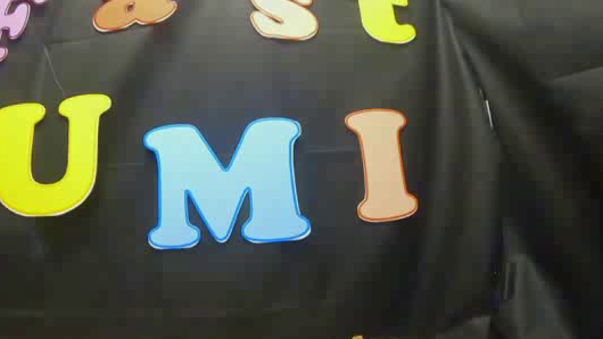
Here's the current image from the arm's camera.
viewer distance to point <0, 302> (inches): 23.0
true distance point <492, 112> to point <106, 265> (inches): 43.7
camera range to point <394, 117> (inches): 36.5
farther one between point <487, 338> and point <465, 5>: point <465, 5>
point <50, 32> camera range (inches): 28.5
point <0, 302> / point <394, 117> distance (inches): 44.2
